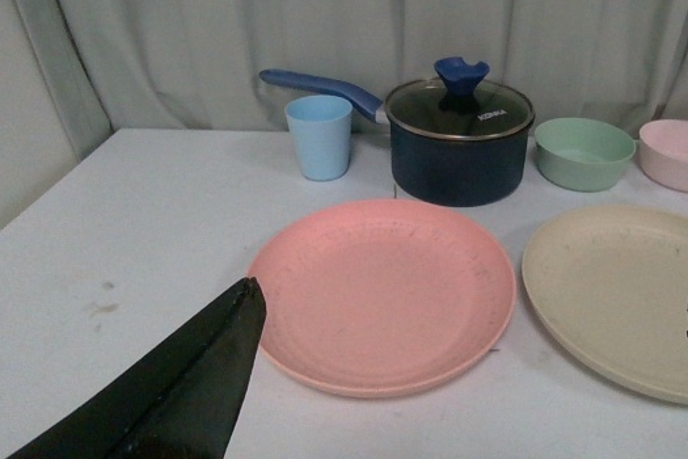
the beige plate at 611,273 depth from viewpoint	48cm
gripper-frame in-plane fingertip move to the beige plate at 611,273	Right 17cm, then down 25cm
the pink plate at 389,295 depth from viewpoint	46cm
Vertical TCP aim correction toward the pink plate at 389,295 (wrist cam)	Down
